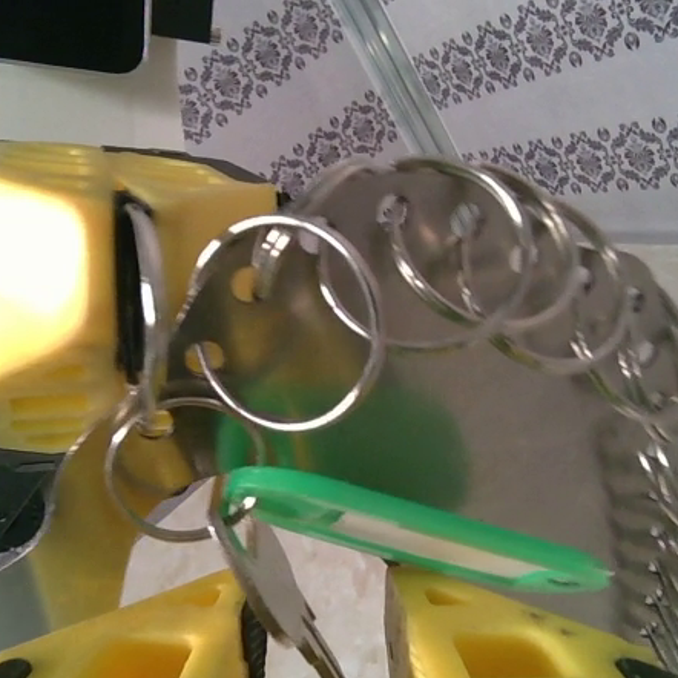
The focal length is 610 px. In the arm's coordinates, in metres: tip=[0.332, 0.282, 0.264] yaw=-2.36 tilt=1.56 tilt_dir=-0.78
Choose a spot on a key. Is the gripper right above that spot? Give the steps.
Key: pixel (413, 531)
Where the gripper would land: (325, 596)
Error right in the picture ≈ 0.021 m
Error up in the picture ≈ -0.013 m (as if seen from straight overhead; perspective puts the point's pixel above the landing spot)
Picture right, in the arm's axes = (cos(yaw), sin(yaw)) = (cos(-2.36), sin(-2.36)) = (-0.710, -0.704)
Picture up, in the arm's axes = (-sin(yaw), cos(yaw)) = (0.704, -0.710)
Move = error right · picture right + error up · picture up = 0.021 · (-0.710, -0.704) + (-0.013) · (0.704, -0.710) = (-0.024, -0.006) m
New position = tip + move = (0.332, 0.282) + (-0.024, -0.006) = (0.308, 0.276) m
Length of the move = √((-0.024)² + (-0.006)²) = 0.025 m
Lined up (within 0.02 m)? 0.025 ≥ 0.02, so no
